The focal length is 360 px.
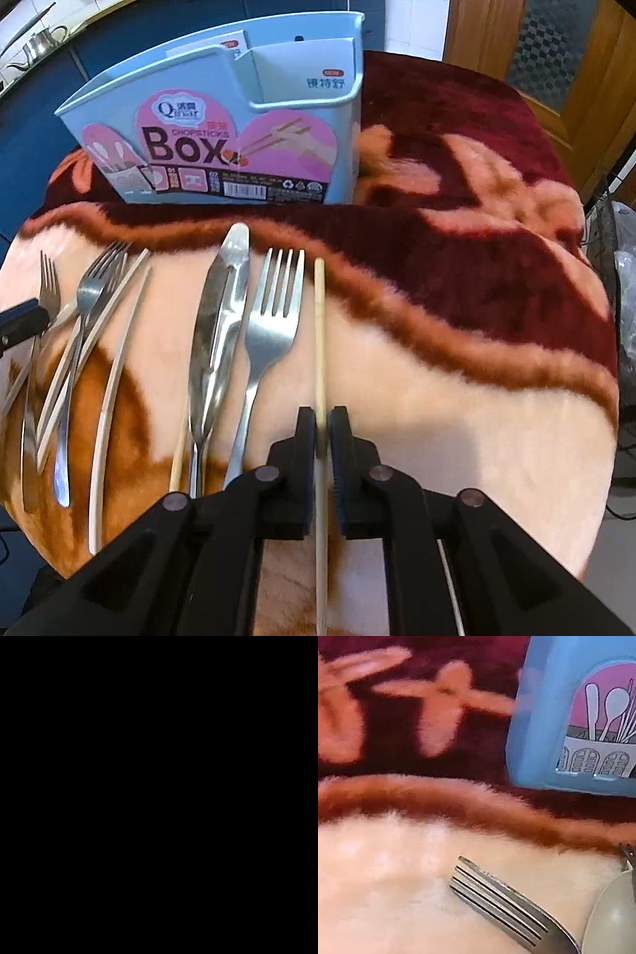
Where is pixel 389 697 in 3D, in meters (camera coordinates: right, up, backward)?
(-0.061, 0.068, -0.236)

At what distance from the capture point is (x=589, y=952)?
0.13m

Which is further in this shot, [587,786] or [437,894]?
[587,786]

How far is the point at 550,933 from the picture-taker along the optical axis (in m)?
0.13

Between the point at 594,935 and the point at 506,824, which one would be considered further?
the point at 506,824

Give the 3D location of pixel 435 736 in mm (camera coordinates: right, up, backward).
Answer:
(-26, 35, -212)

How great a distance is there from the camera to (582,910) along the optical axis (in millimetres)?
141

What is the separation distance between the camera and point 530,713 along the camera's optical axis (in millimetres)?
175

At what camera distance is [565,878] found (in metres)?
0.15

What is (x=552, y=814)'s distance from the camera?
0.18 m

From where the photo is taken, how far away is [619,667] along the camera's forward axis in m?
0.14

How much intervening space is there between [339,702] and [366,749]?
0.185 ft

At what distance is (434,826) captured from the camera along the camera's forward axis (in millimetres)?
164

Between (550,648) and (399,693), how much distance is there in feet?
0.41

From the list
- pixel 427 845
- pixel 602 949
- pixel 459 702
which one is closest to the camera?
pixel 602 949

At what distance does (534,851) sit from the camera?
0.525ft

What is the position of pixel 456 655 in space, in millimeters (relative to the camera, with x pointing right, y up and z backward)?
(-22, 119, -289)

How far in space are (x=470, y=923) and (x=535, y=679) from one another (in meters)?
0.12

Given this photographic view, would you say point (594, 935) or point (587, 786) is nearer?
point (594, 935)

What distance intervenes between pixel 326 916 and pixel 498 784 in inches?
4.24

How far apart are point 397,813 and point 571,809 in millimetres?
88

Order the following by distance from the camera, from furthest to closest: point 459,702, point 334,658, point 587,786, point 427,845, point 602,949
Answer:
point 334,658 > point 459,702 > point 587,786 > point 427,845 > point 602,949

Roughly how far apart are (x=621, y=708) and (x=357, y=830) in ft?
0.43
